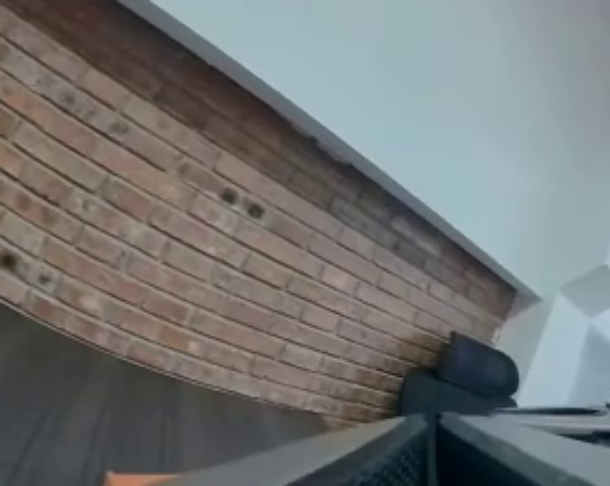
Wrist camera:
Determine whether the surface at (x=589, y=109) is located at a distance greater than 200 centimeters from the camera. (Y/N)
N
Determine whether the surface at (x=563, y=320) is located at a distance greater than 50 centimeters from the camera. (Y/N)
Y
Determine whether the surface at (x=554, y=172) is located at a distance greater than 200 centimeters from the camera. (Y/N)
N
